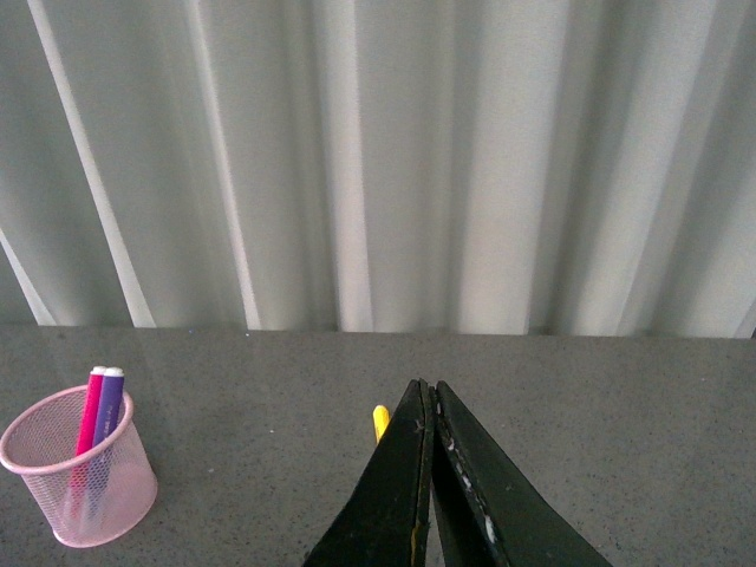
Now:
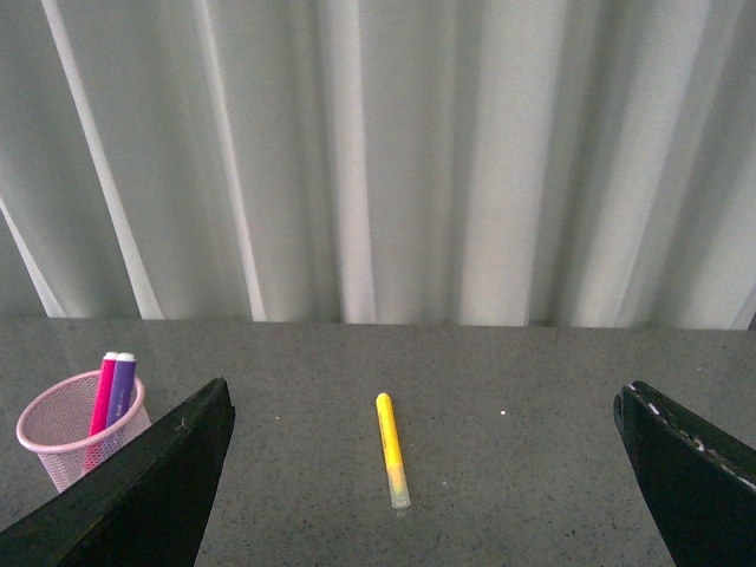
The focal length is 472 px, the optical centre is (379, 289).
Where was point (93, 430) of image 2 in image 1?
[80, 449]
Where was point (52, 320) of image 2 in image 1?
[42, 328]
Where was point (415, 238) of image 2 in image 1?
[413, 244]
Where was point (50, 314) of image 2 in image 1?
[40, 322]
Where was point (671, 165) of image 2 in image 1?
[674, 172]
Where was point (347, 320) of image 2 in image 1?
[344, 328]
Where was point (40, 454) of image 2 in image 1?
[23, 475]
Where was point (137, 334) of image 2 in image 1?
[129, 343]
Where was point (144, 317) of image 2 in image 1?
[136, 325]
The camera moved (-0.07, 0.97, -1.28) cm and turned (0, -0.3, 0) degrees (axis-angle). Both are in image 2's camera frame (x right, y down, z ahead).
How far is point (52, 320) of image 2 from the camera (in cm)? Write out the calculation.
Match in image 1: (42, 328)
Lens distortion: small
Corrected for the turn = (42, 328) rotated by (0, 0.3, 0) degrees = (46, 328)
Shift in y = 328 - 320 = 8 px, too small to triangulate
Estimated depth ≈ 67.4 cm
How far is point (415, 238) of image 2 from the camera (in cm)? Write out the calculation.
Match in image 1: (413, 244)
Lens distortion: small
Corrected for the turn = (413, 244) rotated by (0, 0.3, 0) degrees = (415, 244)
Shift in y = 244 - 238 = 6 px, too small to triangulate
Estimated depth ≈ 61.0 cm
